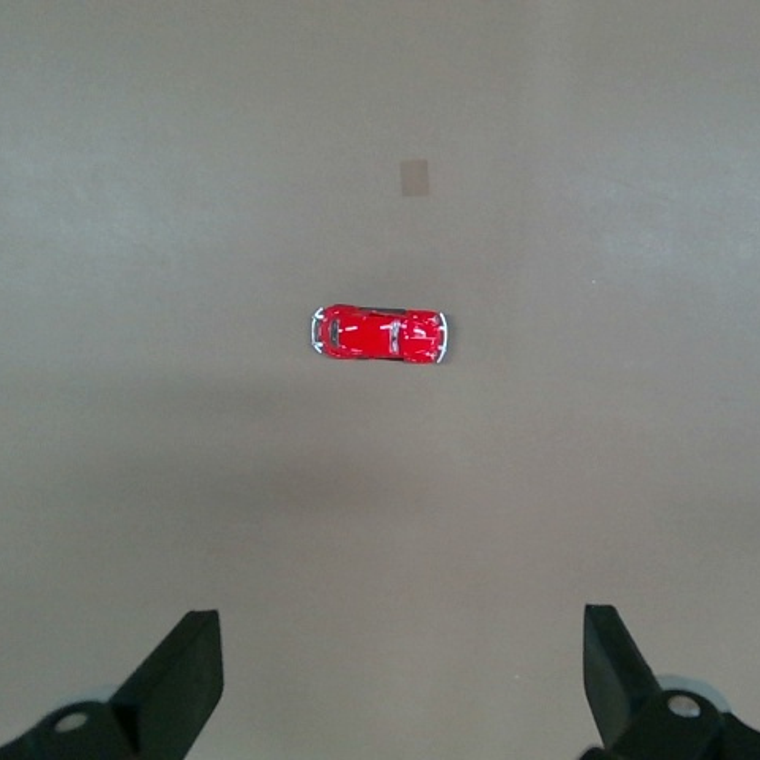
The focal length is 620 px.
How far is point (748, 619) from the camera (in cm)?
57.1
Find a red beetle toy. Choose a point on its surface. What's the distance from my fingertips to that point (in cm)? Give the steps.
Where the fingertips would meet: pixel (406, 618), depth: about 16.4 cm
Red beetle toy: pixel (380, 333), depth: about 51.7 cm
Ahead = object depth - fingertip depth = 51.7 - 16.4 = 35.3 cm
Right of the fingertips: about -4.4 cm
Down from the fingertips: about -10.7 cm
Distance = sqrt(ahead^2 + right^2 + down^2) = sqrt(35.3^2 + (-4.4)^2 + (-10.7)^2) = 37.1 cm
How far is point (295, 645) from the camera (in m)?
0.60
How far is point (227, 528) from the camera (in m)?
0.58
